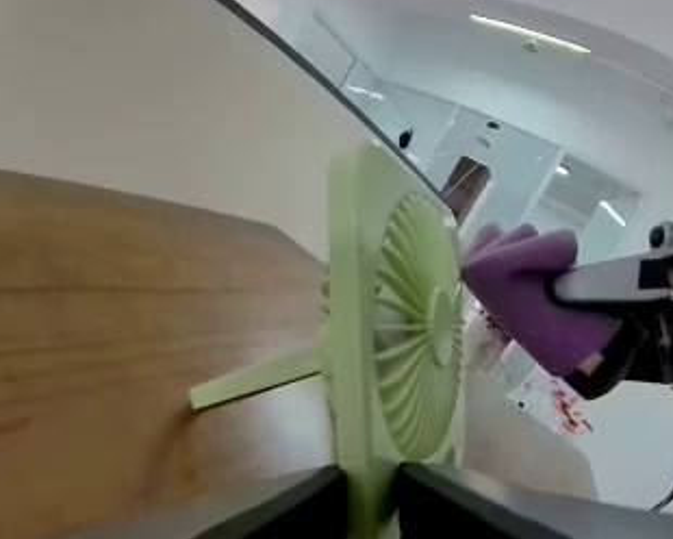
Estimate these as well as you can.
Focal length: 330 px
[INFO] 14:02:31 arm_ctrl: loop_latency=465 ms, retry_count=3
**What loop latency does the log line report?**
465 ms

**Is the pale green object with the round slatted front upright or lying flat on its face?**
Upright relative to the table

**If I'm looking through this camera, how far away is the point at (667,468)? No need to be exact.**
1354 mm.

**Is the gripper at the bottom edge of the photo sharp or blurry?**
Blurry

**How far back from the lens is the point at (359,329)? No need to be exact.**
97 mm.

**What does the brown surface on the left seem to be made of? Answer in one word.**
Wood

